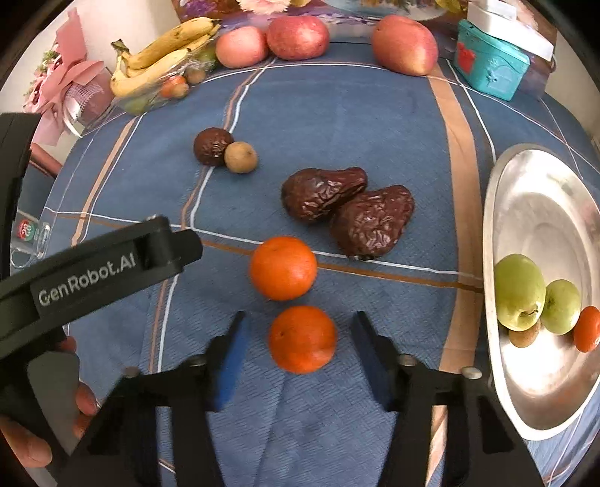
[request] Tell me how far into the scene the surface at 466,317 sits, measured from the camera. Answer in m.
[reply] 0.112
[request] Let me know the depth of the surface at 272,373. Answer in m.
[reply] 0.128
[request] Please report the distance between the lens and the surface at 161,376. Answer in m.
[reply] 0.064
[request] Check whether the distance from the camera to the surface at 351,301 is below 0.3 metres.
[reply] Yep
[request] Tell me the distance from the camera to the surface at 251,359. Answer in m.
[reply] 0.132
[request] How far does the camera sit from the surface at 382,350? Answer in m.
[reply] 0.083
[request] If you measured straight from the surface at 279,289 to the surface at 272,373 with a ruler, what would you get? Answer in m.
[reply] 0.056
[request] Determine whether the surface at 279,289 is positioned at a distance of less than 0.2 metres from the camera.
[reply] Yep
